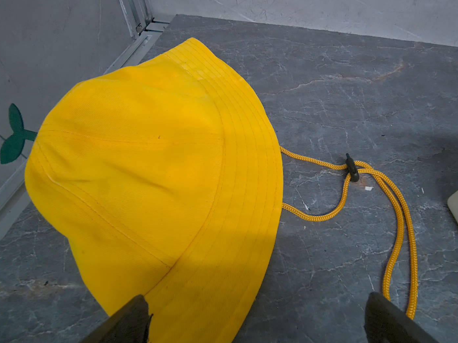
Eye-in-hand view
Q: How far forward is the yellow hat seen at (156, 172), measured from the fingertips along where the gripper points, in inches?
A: 3.4 in.
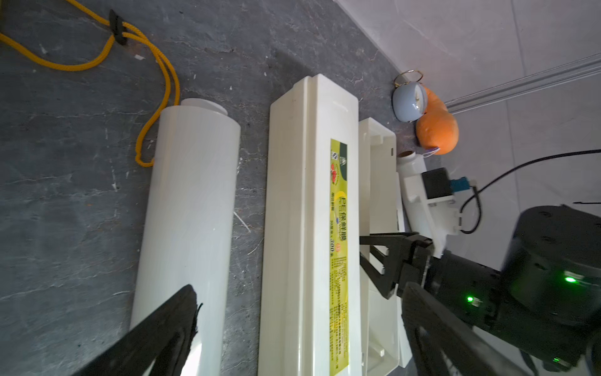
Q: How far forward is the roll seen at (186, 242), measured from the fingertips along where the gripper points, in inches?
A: 2.2 in.
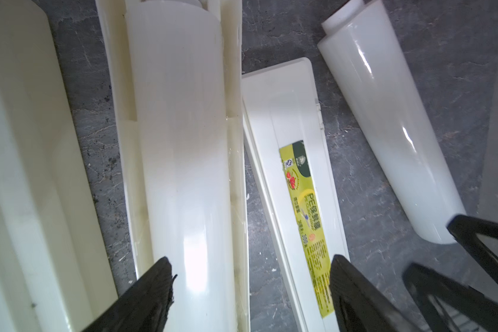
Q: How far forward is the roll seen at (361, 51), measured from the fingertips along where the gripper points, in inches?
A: 6.0 in.
